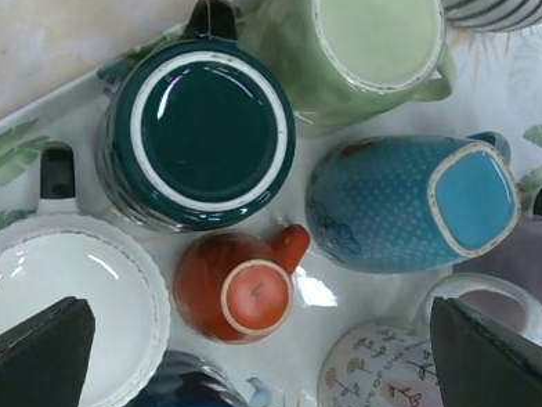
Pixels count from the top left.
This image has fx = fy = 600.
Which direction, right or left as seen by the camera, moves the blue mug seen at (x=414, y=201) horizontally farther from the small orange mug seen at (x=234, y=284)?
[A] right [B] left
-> A
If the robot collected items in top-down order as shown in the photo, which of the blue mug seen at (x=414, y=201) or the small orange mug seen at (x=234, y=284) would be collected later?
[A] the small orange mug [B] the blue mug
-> A
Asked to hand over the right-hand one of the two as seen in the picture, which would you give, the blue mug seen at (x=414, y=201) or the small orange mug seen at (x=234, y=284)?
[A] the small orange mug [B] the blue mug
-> B
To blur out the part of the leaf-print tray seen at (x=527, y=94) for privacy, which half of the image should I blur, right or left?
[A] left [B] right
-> B
